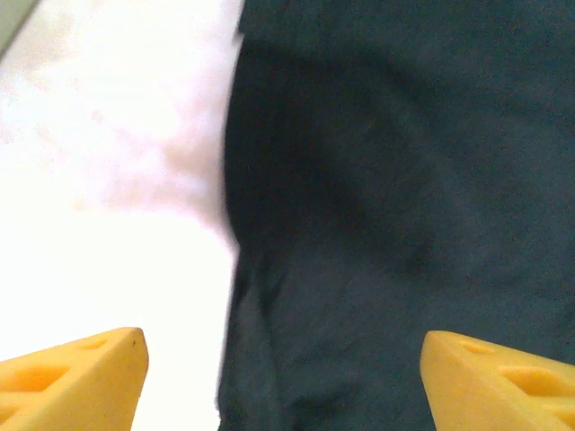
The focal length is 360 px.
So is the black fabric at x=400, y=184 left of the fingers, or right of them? right
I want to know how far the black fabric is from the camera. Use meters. 0.169
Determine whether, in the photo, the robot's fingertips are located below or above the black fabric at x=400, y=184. below
